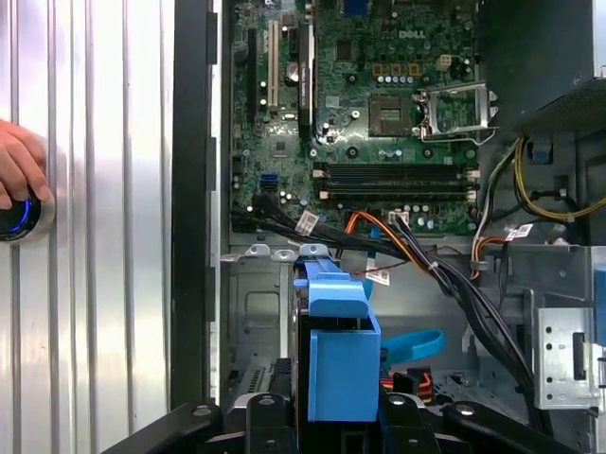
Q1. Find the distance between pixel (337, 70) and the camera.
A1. Depth: 15 in.

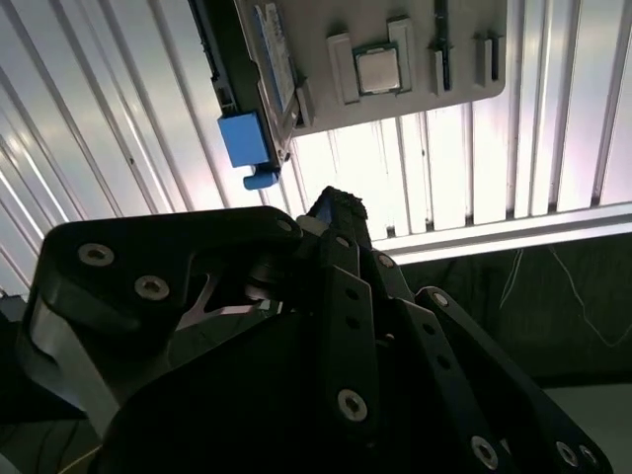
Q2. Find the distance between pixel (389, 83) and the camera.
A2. Depth: 12 in.

